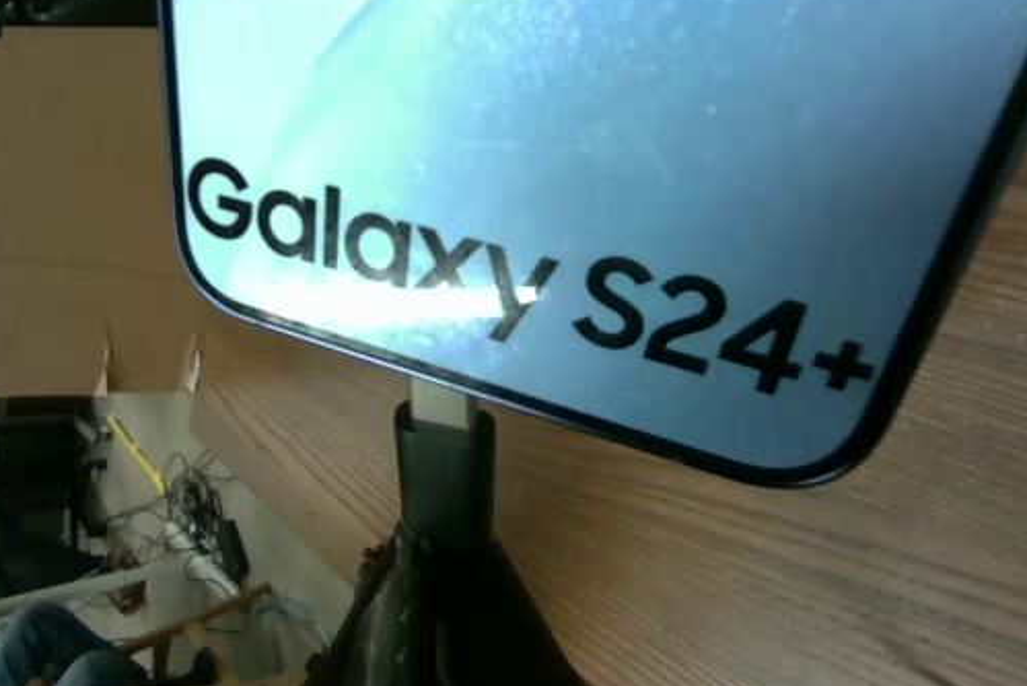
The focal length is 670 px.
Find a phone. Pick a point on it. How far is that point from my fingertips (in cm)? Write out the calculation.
Where the fingertips would meet: at (461, 568), depth ≈ 9.5 cm
Phone: at (599, 182), depth ≈ 6.1 cm
Ahead = object depth - fingertip depth = 6.1 - 9.5 = -3.4 cm
Right of the fingertips ≈ 1.3 cm
Down from the fingertips ≈ -4.8 cm
Distance = √(ahead² + right² + down²) = √((-3.4)² + 1.3² + (-4.8)²) = 6.0 cm
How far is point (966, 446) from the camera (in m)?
0.302
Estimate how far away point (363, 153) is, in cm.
6.8
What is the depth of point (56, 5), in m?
0.080
